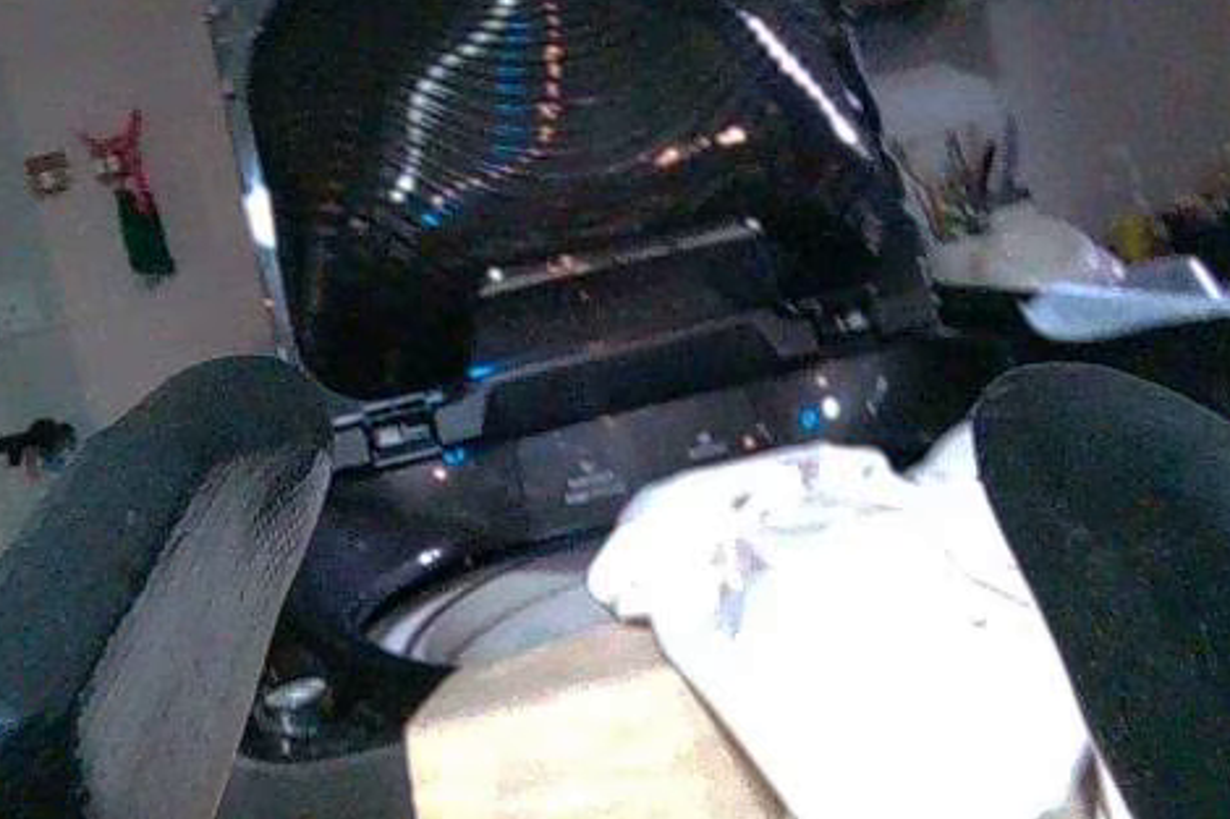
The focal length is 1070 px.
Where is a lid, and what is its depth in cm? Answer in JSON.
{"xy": [553, 113], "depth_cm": 77.5}
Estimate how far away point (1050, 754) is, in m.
0.322
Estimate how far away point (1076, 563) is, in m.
0.085
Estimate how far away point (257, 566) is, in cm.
8.6
